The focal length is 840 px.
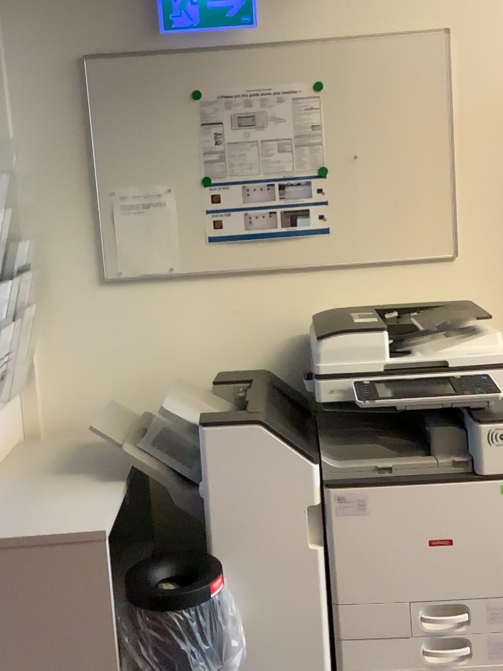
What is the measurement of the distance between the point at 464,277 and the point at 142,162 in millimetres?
1146

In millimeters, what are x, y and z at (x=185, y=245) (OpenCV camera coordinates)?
(-219, -300, 2817)

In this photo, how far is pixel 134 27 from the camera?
2701 mm

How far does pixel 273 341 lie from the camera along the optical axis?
9.49 ft

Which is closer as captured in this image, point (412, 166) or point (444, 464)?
point (444, 464)

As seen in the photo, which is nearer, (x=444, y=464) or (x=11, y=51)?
(x=444, y=464)

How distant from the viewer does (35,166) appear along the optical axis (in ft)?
9.13

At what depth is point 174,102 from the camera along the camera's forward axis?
2.73 meters

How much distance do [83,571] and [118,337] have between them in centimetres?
98

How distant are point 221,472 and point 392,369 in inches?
21.5

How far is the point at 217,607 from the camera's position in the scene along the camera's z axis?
7.06 ft

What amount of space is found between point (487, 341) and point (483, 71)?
912mm

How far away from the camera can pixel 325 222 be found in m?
2.80

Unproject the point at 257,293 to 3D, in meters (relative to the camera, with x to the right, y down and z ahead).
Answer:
(0.02, -0.14, 2.85)

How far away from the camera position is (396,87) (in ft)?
8.93

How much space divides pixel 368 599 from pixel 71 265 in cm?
141

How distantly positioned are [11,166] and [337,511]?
1520 mm

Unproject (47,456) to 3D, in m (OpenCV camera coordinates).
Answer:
(-0.64, 0.37, 2.67)

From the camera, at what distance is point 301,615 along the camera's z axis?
2324mm

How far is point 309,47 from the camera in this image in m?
2.70
